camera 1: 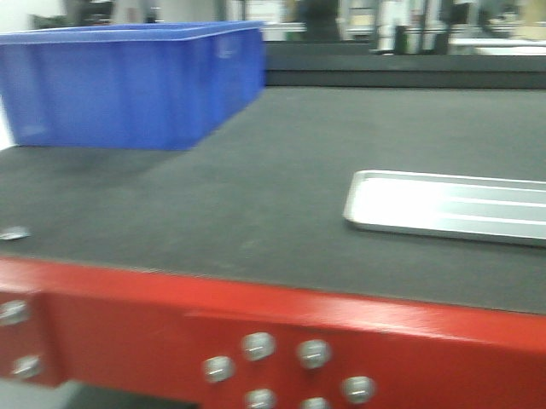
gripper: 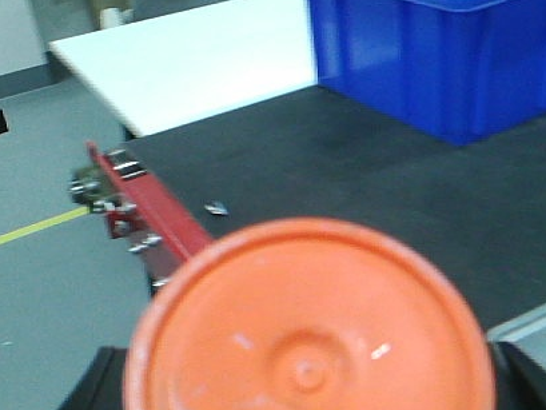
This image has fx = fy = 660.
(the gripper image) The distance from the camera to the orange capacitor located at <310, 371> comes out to 92 millimetres.
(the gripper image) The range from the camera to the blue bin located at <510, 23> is 690 millimetres.
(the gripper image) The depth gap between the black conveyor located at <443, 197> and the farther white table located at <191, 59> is 579 millimetres.
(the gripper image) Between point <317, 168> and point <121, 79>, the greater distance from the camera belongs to point <121, 79>.
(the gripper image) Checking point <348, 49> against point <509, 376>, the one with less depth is point <509, 376>.
